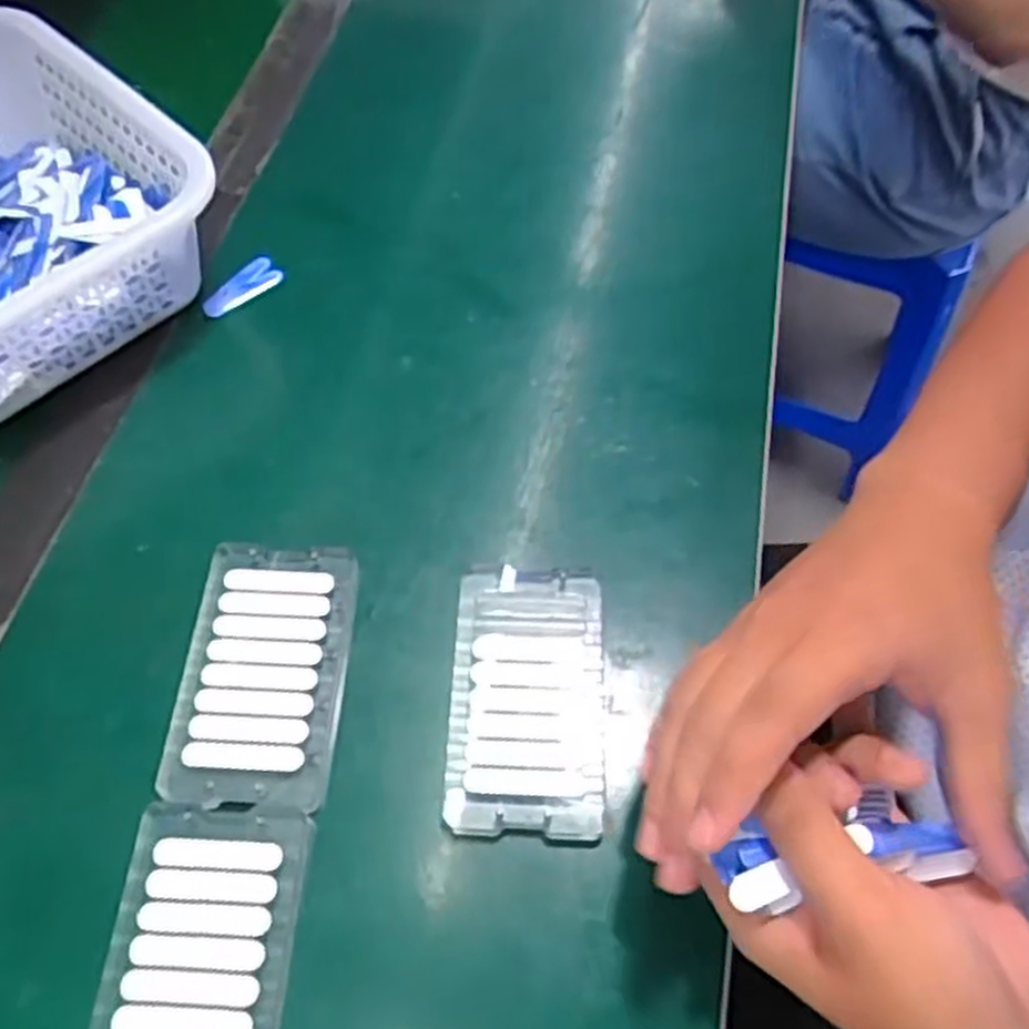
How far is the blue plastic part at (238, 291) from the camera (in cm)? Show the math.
Endpoints: (204, 315), (275, 266)
Physical span ≈ 5.2 cm
Span in the image = √((275 − 204)² + (315 − 266)²) = 86 px
Focal length ≈ 880 px
Depth = focal length × physical span / span in the image = 880 × 5.2 / 86 = 53.2 cm
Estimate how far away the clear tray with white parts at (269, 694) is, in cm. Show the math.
Endpoints: (280, 551), (237, 807)
Physical span ≈ 11.9 cm
Span in the image = √((280 − 237)² + (807 − 551)²) = 260 px
Depth = focal length × physical span / span in the image = 880 × 11.9 / 260 = 40.3 cm
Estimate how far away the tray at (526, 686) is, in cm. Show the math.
Endpoints: (508, 564), (492, 838)
Physical span ≈ 12.4 cm
Span in the image = √((508 − 492)² + (838 − 564)²) = 274 px
Depth = focal length × physical span / span in the image = 880 × 12.4 / 274 = 39.8 cm
